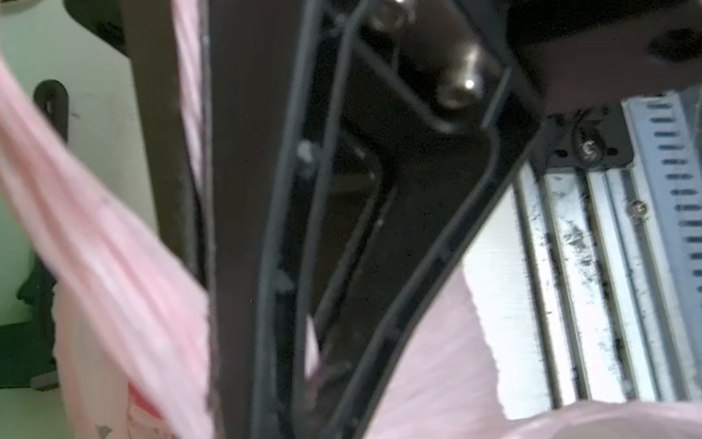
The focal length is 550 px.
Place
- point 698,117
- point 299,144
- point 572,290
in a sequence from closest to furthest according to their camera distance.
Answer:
1. point 299,144
2. point 572,290
3. point 698,117

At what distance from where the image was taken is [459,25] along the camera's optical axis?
8.2 cm

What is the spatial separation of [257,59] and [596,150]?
15.82 inches

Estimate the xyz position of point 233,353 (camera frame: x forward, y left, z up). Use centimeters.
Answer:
(6.7, 1.5, -1.6)

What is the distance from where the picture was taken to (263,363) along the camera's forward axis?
0.067 meters

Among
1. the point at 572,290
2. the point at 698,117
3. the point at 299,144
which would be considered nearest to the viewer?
the point at 299,144

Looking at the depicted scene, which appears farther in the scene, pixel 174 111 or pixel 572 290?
pixel 572 290

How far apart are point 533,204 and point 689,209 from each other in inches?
4.09

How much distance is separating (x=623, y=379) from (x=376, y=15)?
1.211 feet

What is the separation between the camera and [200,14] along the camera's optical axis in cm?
7.0

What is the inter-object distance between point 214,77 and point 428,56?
0.117ft

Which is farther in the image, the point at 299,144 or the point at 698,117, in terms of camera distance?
the point at 698,117

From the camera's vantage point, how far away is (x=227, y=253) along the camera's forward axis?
0.068 meters

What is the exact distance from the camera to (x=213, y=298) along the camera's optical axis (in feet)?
0.229

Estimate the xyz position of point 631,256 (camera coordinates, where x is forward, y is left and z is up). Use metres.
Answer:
(0.405, -0.187, -0.023)

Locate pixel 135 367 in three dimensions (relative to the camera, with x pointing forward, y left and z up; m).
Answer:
(0.067, 0.028, -0.018)

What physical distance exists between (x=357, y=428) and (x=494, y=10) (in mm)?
65

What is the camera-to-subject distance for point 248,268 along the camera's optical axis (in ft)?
0.218

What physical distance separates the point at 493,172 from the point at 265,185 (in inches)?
1.80

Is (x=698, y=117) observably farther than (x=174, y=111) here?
Yes

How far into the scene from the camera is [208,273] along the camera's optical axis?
0.071m

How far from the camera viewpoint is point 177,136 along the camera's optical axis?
7.3 cm

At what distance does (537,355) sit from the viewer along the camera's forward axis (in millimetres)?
381
